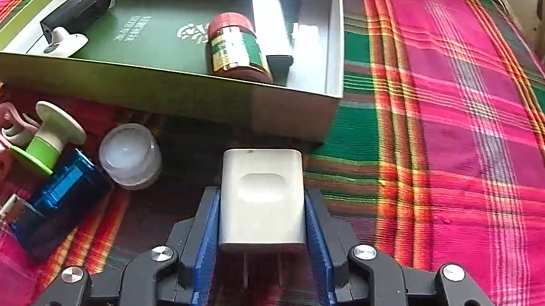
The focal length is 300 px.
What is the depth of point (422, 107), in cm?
16.5
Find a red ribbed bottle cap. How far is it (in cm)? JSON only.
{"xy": [229, 18], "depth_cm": 16.1}
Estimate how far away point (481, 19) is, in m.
0.253
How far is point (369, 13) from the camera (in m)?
0.230
